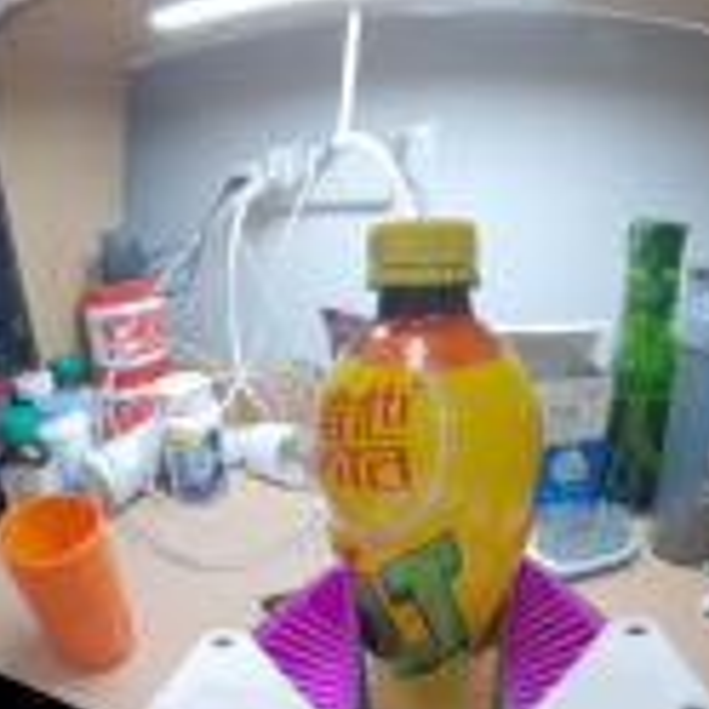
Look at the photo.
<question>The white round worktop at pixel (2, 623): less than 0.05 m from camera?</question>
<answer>not in frame</answer>
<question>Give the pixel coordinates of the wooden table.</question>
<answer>(191, 626)</answer>
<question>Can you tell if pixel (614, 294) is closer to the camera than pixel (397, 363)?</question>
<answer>no</answer>
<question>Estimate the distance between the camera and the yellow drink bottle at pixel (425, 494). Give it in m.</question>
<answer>approximately 0.092 m</answer>
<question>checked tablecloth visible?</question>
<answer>no</answer>
